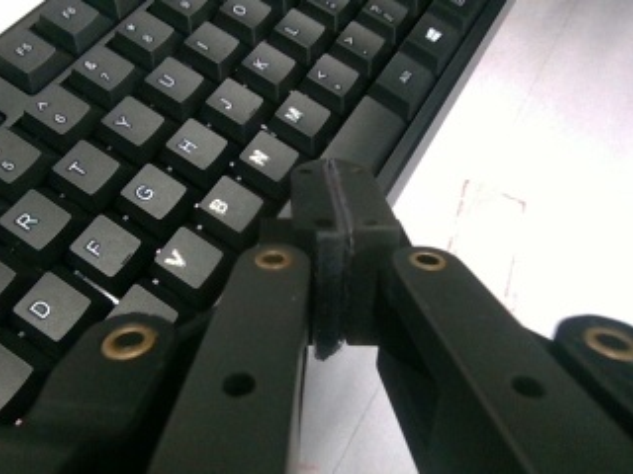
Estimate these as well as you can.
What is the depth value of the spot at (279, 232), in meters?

Roughly 0.092 m

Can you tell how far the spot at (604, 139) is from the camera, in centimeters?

Roughly 17.4 cm

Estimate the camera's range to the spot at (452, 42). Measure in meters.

Roughly 0.156 m

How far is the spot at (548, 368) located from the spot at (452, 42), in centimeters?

Roughly 13.3 cm

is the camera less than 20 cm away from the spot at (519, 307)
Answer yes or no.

Yes

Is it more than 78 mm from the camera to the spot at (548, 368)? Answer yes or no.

No

